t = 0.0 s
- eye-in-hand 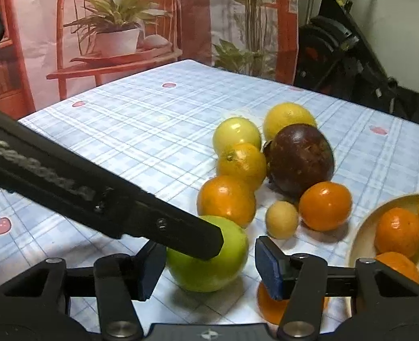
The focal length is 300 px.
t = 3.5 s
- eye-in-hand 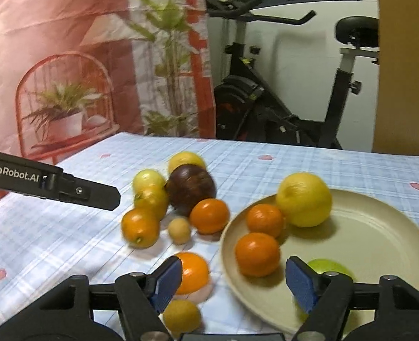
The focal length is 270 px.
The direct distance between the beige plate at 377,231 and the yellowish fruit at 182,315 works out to 21 cm.
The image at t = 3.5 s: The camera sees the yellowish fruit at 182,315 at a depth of 16 cm.
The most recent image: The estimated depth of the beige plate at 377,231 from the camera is 23 cm.
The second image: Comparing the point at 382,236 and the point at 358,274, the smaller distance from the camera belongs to the point at 358,274.
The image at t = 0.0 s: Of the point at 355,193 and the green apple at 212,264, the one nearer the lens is the green apple at 212,264.
